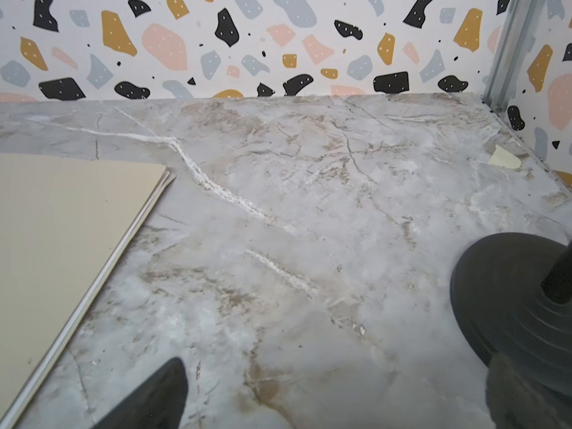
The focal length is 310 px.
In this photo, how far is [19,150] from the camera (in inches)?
15.46

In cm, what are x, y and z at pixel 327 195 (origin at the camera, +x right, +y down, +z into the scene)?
(4.1, -1.7, 28.4)

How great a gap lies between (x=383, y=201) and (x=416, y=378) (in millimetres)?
143

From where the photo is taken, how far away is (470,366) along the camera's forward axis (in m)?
0.17

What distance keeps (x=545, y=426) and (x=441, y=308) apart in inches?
5.48

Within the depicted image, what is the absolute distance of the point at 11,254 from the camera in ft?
0.90

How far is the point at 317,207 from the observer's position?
0.27 metres

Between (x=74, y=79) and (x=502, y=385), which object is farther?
(x=74, y=79)

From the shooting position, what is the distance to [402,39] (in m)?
0.39

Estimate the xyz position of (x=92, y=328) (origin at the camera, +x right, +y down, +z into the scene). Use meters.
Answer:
(-0.118, 0.066, 0.220)

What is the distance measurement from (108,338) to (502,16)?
532mm

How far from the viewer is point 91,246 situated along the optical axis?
0.27 meters

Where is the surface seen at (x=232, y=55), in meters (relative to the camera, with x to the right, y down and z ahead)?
(-0.072, -0.212, 0.441)

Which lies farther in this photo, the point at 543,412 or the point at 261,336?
the point at 261,336

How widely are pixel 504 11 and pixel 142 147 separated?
0.49 meters

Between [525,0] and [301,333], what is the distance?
458mm

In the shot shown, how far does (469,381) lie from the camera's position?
0.16 metres

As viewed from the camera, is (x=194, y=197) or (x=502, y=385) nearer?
(x=502, y=385)

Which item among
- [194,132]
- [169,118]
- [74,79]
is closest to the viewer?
[194,132]

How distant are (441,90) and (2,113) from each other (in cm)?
60.7

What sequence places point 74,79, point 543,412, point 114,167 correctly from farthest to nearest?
point 74,79 > point 114,167 > point 543,412

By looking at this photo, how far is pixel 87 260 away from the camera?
26.1 centimetres

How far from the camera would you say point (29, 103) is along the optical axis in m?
0.49
